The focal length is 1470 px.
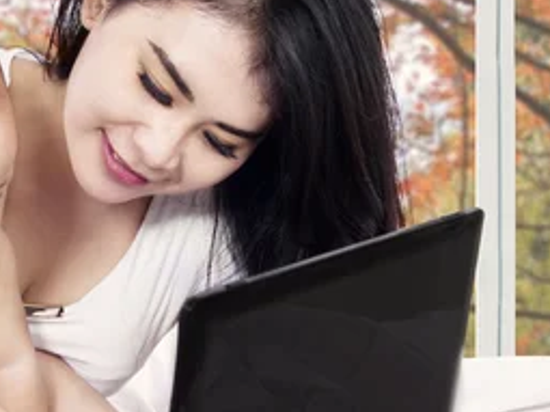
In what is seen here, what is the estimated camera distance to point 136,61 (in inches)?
61.9

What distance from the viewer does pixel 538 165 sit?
4.56 m

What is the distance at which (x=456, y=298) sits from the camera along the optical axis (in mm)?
1260

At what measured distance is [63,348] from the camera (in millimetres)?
1834

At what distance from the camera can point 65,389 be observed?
5.62ft

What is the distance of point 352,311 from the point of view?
1081 mm

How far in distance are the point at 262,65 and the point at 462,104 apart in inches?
119

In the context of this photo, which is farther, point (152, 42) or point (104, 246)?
point (104, 246)

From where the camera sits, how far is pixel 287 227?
1859 millimetres

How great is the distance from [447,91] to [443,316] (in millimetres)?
3333

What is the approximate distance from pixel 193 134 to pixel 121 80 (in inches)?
3.8

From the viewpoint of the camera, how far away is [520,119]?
4567mm

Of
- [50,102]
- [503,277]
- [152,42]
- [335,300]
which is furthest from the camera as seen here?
[503,277]

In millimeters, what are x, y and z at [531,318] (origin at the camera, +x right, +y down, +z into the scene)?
(788, 346, 4598)

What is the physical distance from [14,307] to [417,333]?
1.90 feet

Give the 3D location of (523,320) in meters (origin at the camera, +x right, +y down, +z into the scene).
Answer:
(0.76, 0.35, 4.61)

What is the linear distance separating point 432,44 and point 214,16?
3024mm

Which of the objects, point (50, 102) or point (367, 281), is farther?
point (50, 102)

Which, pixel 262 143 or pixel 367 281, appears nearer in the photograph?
pixel 367 281

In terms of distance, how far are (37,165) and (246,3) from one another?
1.37 ft

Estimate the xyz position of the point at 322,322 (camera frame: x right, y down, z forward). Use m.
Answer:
(0.03, 0.08, 1.04)

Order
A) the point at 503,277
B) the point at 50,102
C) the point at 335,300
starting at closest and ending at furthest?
the point at 335,300, the point at 50,102, the point at 503,277

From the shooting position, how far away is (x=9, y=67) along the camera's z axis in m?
1.88
